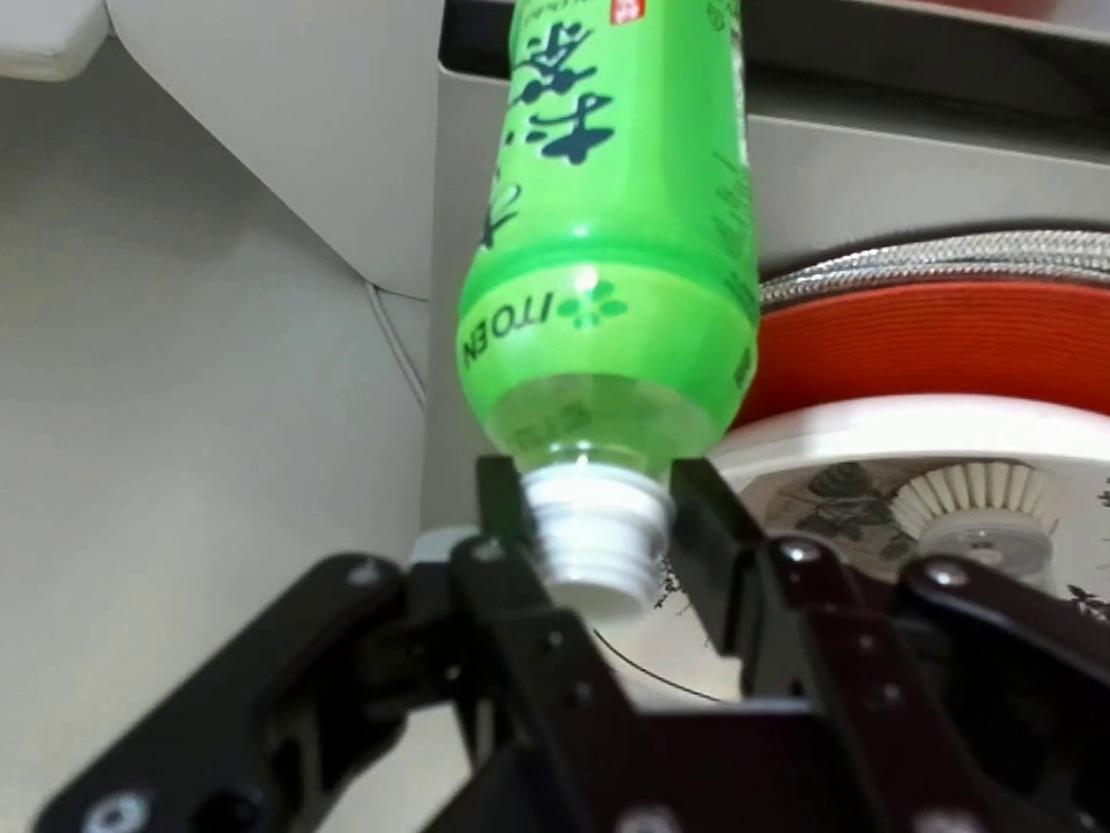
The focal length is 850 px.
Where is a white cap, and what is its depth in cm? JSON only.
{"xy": [605, 510], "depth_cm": 15.6}
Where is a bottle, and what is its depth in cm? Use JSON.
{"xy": [609, 314], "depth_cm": 16.5}
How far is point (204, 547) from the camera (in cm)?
75.0
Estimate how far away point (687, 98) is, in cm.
18.7
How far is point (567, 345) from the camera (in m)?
0.167
